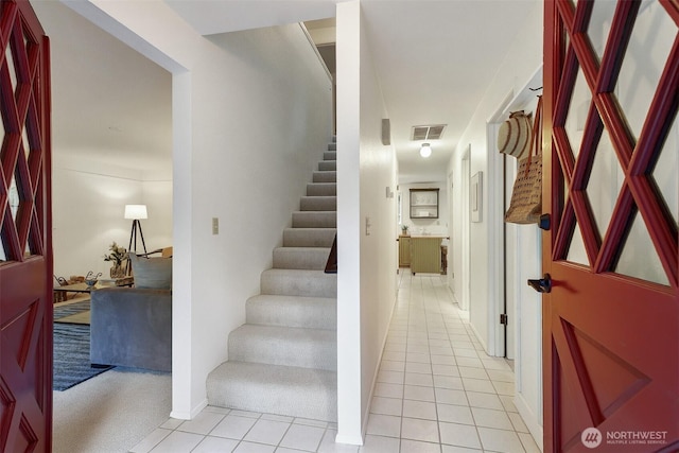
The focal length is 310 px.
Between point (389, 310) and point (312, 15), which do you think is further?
point (389, 310)

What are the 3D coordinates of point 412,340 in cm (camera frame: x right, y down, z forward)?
(73, 114, 308)

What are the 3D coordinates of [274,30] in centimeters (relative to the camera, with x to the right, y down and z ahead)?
(-63, -189, 296)

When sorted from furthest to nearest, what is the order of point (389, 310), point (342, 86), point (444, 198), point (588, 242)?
point (444, 198)
point (389, 310)
point (342, 86)
point (588, 242)

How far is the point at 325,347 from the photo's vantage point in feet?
6.61

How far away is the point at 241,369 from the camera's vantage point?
200 centimetres

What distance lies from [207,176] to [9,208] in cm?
108

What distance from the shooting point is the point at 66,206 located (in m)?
5.33

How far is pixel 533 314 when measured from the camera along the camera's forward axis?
1.69 m

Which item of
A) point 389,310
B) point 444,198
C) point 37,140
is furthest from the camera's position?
point 444,198

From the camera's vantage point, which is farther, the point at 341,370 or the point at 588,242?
the point at 341,370

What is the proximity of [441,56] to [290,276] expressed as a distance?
6.59 ft

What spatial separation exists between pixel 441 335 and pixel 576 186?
2.65 meters

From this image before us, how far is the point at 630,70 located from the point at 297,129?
10.4 ft

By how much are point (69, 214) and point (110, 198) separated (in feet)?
3.13

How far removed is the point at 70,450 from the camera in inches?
61.1

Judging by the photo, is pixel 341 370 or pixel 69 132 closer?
pixel 341 370

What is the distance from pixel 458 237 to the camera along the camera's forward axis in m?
4.43

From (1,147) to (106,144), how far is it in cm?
488

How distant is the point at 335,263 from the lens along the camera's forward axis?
1.79m

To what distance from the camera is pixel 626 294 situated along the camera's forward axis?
0.68 meters

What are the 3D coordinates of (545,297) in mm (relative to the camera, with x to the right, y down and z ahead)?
(748, 258, 1112)

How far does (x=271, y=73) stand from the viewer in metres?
2.88
